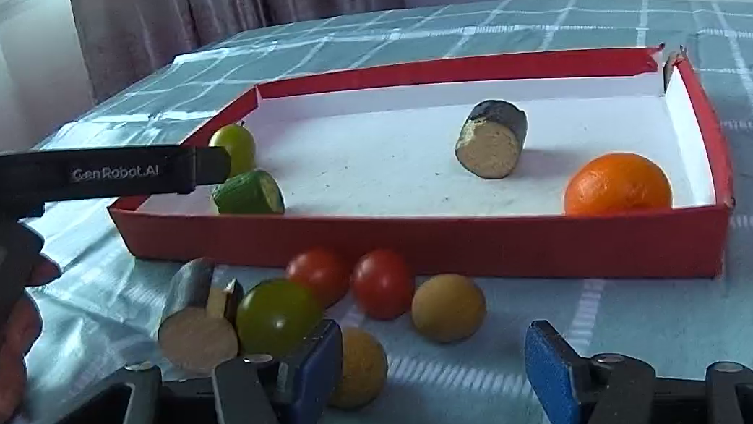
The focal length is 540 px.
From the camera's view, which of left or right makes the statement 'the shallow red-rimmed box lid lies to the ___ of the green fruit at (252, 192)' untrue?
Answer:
Left
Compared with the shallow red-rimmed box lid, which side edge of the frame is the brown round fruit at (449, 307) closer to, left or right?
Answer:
Left
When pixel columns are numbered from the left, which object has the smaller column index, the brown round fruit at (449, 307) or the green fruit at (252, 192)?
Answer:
The green fruit
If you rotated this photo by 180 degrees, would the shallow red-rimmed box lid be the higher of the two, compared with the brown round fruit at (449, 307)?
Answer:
No
